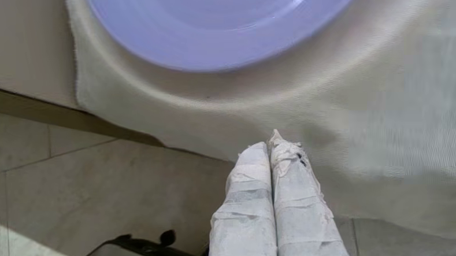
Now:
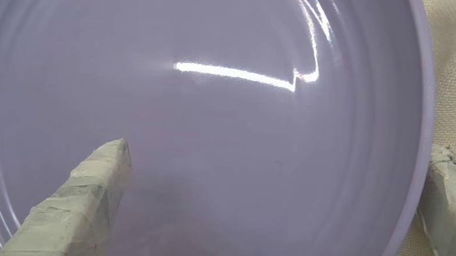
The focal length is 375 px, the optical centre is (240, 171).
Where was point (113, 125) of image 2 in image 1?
out of view
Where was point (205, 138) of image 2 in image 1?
out of view
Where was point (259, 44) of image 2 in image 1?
out of view
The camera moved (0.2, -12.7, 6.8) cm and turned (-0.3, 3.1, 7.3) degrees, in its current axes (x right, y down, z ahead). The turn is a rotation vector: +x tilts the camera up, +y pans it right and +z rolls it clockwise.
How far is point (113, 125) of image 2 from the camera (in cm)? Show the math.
In image 1: out of view, so can't triangulate
Depth ≈ 14.9 cm
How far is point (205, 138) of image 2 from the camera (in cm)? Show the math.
In image 1: out of view, so can't triangulate
Depth ≈ 13.5 cm
